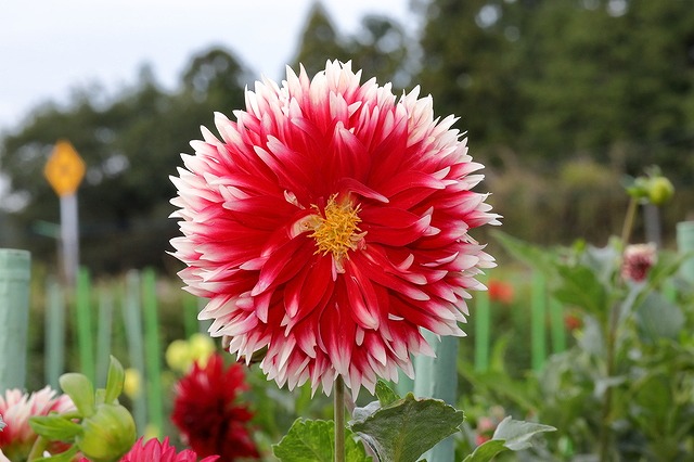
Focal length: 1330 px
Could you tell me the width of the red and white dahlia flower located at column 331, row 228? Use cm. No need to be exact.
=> Approximately 19 cm
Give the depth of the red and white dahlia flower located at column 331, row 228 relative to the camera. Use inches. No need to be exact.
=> Approximately 31 in
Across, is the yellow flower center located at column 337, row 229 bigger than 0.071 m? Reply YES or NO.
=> NO
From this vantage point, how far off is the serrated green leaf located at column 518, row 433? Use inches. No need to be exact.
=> Approximately 34 in
